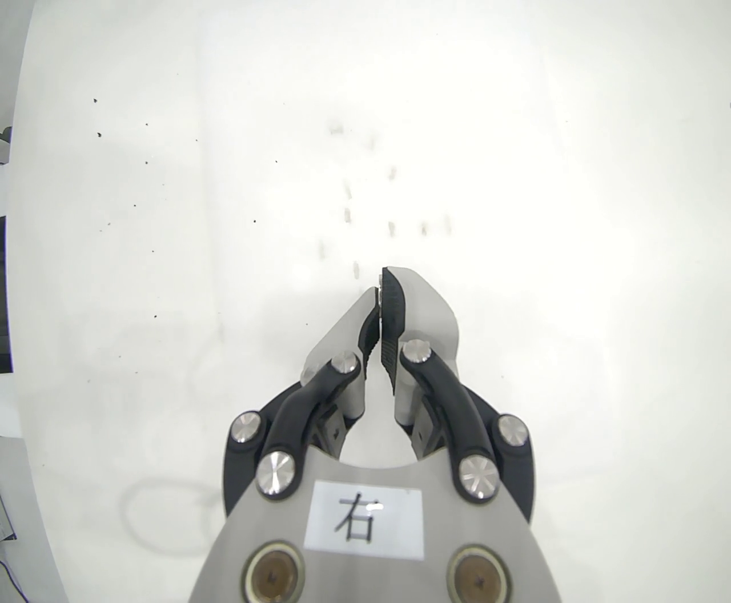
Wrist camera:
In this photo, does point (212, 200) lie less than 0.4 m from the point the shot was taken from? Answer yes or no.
yes
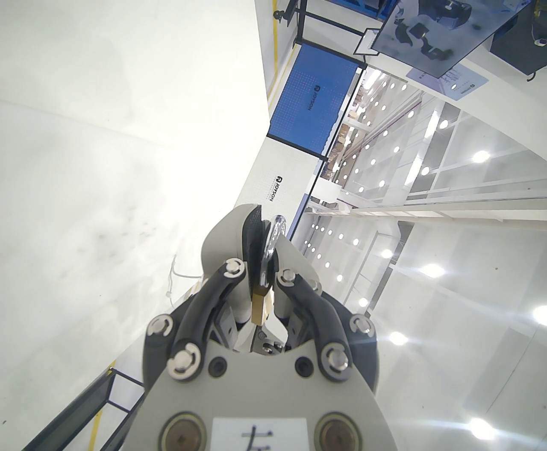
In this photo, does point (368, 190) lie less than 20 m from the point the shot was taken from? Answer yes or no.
yes
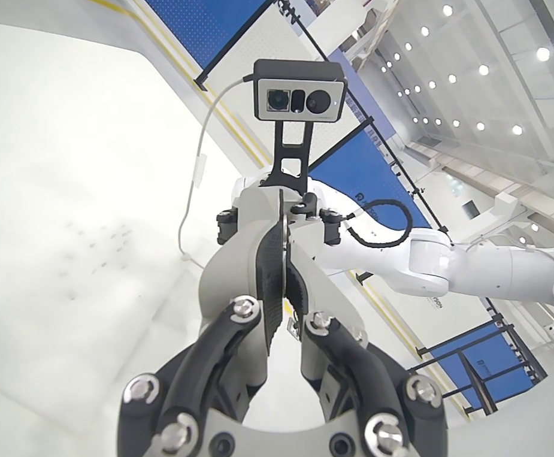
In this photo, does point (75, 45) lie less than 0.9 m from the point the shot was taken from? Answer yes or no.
yes
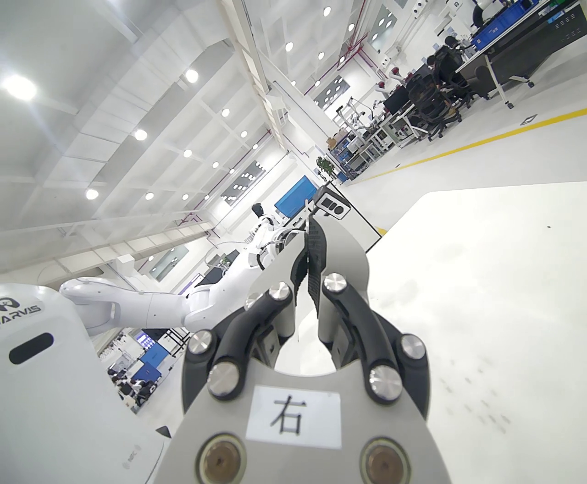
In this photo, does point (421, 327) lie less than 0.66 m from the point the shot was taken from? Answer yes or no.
yes
